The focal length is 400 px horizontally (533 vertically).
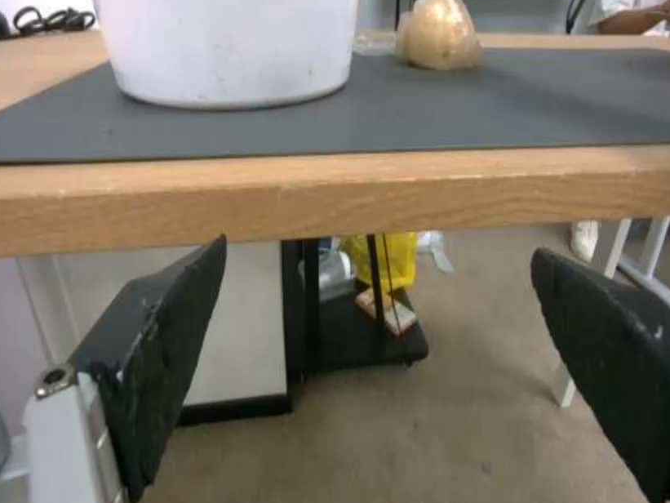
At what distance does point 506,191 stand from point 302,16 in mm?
163

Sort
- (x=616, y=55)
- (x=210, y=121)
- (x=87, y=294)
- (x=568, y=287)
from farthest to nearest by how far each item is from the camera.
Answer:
(x=87, y=294) > (x=616, y=55) > (x=210, y=121) > (x=568, y=287)

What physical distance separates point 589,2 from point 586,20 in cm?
6.9

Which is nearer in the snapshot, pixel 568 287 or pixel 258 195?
pixel 568 287

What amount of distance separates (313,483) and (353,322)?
1.524 feet

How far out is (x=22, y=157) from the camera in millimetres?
216

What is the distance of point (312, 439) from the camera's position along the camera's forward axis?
1062mm

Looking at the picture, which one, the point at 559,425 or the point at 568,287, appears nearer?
the point at 568,287

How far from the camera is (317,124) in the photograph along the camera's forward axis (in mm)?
269

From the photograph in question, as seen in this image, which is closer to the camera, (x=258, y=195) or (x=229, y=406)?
(x=258, y=195)

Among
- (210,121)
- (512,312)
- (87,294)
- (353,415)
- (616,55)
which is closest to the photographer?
(210,121)

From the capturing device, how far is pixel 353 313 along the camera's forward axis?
1.380m

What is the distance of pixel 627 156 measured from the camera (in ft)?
0.787

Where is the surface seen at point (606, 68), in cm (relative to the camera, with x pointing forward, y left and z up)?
(48.1, -33.6, 17.0)

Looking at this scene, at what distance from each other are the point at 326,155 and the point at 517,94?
22.3cm

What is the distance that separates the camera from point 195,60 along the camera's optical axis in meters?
0.266

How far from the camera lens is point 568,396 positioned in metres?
1.127

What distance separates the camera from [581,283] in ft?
0.324

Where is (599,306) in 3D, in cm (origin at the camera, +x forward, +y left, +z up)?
(9.2, -6.3, -1.0)

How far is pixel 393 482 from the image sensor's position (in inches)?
38.24

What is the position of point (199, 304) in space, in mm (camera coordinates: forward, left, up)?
(115, 39, -11)

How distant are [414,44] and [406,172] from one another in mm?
269

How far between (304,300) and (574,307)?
118.8 cm
